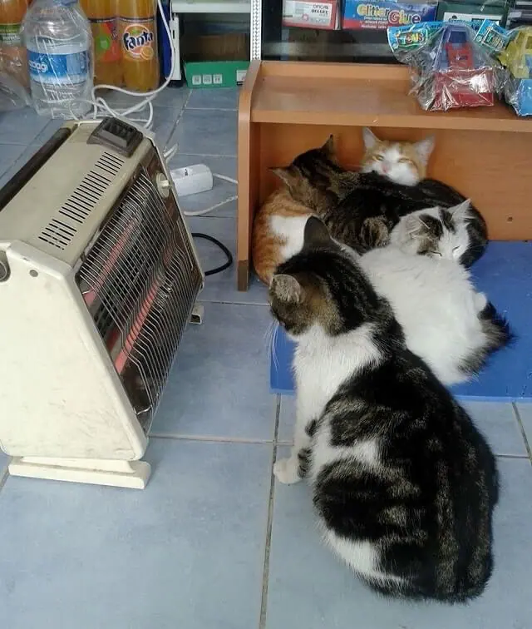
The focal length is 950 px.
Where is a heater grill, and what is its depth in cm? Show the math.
Pixel: (140, 290)
Endpoints: (140, 170), (145, 428)
Span in the image = √((145 - 140)² + (428 - 170)²) = 258 px
Physical span ≈ 36.9 cm
Distance from the camera = focal length × physical span / span in the image = 950 × 36.9 / 258 = 135.9 cm
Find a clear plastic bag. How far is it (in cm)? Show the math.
Pixel: (449, 63)
Endpoints: (388, 32), (501, 91)
Span in the image = √((501 - 388)² + (91 - 32)²) = 127 px
Physical span ≈ 21.9 cm
Distance from the camera = focal length × physical span / span in the image = 950 × 21.9 / 127 = 163.8 cm
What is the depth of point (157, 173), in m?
1.437
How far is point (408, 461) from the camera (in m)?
1.218
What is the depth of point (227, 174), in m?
2.022
